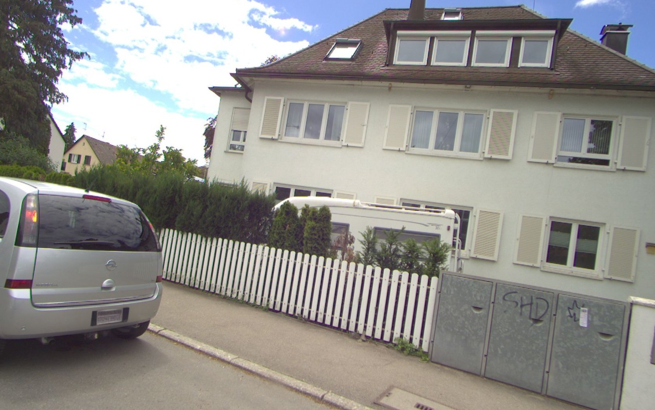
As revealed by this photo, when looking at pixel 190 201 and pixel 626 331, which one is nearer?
pixel 626 331

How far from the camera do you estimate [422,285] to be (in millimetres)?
5814

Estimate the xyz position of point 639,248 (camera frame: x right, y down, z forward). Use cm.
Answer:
(828, 113, 1070)

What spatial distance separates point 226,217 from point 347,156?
21.4 ft

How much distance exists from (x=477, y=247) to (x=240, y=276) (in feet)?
24.8

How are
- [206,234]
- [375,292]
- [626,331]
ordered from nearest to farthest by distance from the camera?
1. [626,331]
2. [375,292]
3. [206,234]

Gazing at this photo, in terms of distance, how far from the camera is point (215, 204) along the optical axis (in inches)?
298

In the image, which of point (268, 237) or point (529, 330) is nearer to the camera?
point (529, 330)

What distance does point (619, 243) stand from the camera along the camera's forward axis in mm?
10825

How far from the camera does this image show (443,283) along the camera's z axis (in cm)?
533

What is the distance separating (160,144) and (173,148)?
51cm

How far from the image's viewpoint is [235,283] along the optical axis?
751cm

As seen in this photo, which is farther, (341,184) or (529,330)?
(341,184)

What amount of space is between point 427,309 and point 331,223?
83.4 inches

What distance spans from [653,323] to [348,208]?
19.8 ft

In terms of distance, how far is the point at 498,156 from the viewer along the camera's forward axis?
11.8 m

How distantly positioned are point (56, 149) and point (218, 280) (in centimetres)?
4331

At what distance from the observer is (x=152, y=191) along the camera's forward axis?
841 cm

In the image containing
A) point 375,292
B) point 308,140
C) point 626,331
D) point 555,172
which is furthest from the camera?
point 308,140

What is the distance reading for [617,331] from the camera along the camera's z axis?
14.3 feet

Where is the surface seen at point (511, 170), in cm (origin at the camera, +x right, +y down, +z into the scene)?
(539, -95, 1176)

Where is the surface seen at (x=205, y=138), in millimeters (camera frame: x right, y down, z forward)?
(-12298, -6394, 38971)

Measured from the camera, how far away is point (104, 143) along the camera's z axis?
5972 cm
